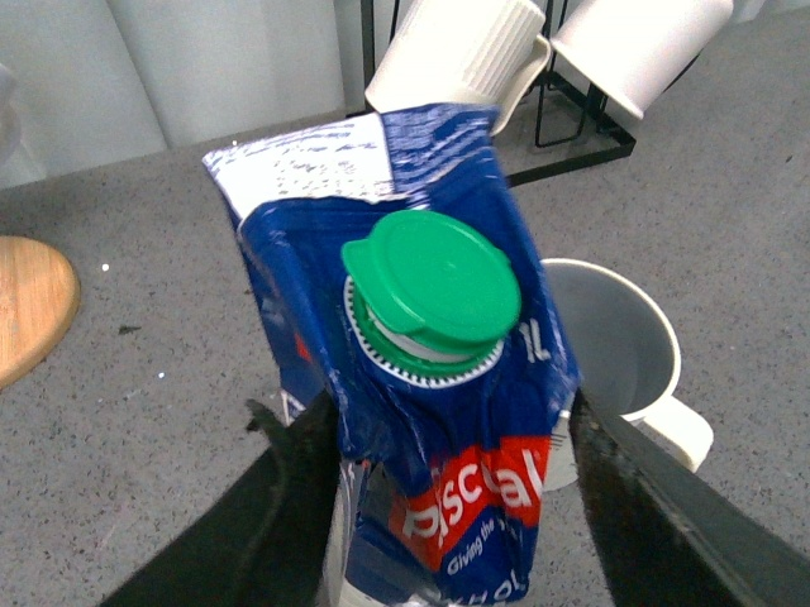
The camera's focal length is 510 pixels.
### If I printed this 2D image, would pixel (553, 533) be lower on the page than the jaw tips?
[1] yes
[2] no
1

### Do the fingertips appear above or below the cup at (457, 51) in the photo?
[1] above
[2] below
2

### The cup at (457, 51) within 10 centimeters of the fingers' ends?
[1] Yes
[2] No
2

